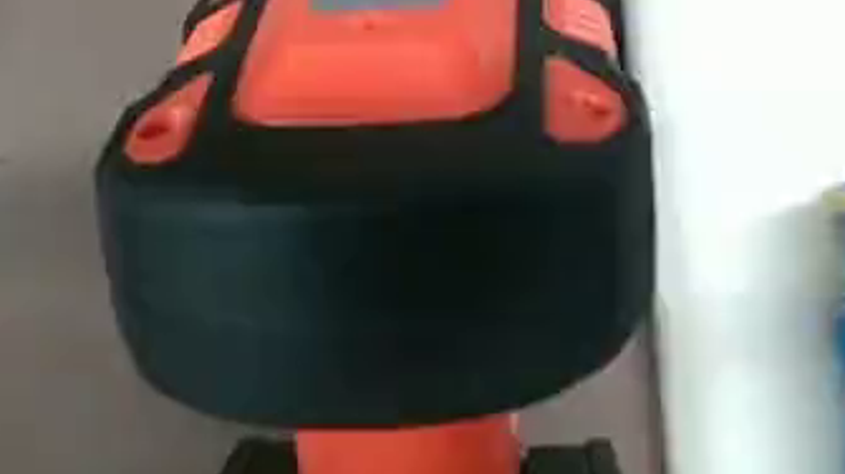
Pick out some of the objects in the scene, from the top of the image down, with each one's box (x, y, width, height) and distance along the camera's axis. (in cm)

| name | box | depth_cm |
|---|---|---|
| orange object | [177, 3, 65, 63] | 10.8 |
| orange object | [545, 55, 81, 89] | 9.1 |
| orange object | [124, 73, 88, 91] | 9.1 |

